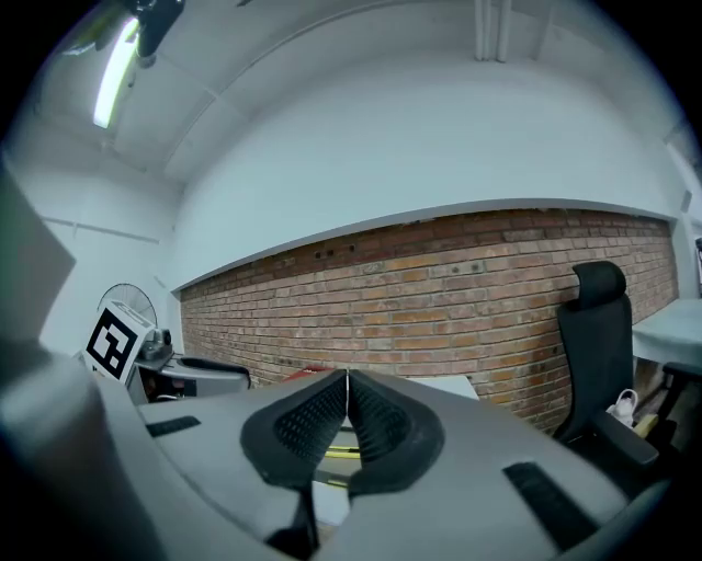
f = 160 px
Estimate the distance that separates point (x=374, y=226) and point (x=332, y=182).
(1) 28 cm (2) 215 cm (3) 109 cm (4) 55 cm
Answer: (1) 28 cm
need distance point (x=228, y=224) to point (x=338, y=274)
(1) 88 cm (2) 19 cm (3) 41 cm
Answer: (1) 88 cm
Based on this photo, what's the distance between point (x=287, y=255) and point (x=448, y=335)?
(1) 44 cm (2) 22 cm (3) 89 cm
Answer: (3) 89 cm
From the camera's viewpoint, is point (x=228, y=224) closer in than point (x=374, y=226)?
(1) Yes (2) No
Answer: (2) No
